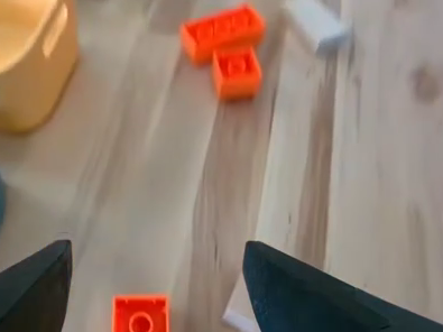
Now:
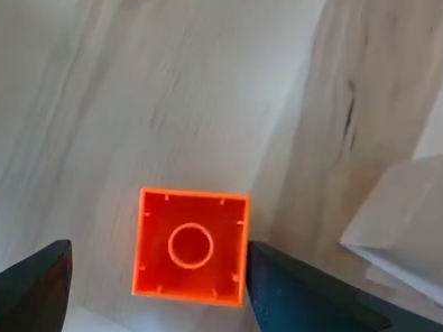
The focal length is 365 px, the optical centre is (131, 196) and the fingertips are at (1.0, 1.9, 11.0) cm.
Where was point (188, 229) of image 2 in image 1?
[138, 316]
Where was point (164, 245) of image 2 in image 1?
[127, 326]
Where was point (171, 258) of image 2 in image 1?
out of view
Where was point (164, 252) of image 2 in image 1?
[127, 330]
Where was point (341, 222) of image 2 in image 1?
[221, 307]
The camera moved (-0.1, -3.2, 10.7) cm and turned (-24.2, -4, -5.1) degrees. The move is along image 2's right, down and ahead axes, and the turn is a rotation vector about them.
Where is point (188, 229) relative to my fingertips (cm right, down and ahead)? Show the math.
Match in image 1: (138, 316)
Lens distortion: small
Without the rotation = (138, 316) rotated by (24.2, 4, 5.1) degrees = (160, 159)
Disparity in y = 159 − 229 = -70 px
Pixels from centre = 159 − 196 = -37 px
Depth = (focal length × move down − pixels from centre × move ahead) ÷ disparity = (365 × (-3.2) − (-37) × 10.7) ÷ (-70) = (-1168 − (-395.9)) ÷ (-70) = -772.1 ÷ (-70) = 11.0 cm
Right of the camera = (x − centre x) × depth ÷ focal length = (188 − 131) × 11.0 ÷ 365 = 1.7 cm
Down from the camera = (y − centre y) × depth ÷ focal length = (229 − 196) × 11.0 ÷ 365 = 1.0 cm
From the fingertips = (right, down, depth) − fingertips = (1.7, 1.0, 11.0) − (1.0, 1.9, 11.0) = (0.7, -0.9, 0.0) cm
Between the fingers? yes
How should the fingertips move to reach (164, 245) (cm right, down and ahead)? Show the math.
Match in image 1: (127, 326)
Lens distortion: small
Without the rotation = (127, 326) rotated by (24.2, 4, 5.1) degrees = (148, 167)
Disparity in y = 167 − 245 = -78 px
Pixels from centre = 167 − 196 = -29 px
Depth = (focal length × move down − pixels from centre × move ahead) ÷ disparity = (365 × (-3.2) − (-29) × 10.7) ÷ (-78) = (-1168 − (-310.3)) ÷ (-78) = -857.7 ÷ (-78) = 11.0 cm
Right of the camera = (x − centre x) × depth ÷ focal length = (164 − 131) × 11.0 ÷ 365 = 1.0 cm
Down from the camera = (y − centre y) × depth ÷ focal length = (245 − 196) × 11.0 ÷ 365 = 1.5 cm
From the fingertips = (right, down, depth) − fingertips = (1.0, 1.5, 11.0) − (1.0, 1.9, 11.0) = (0.0, -0.4, 0.0) cm
Between the fingers? yes
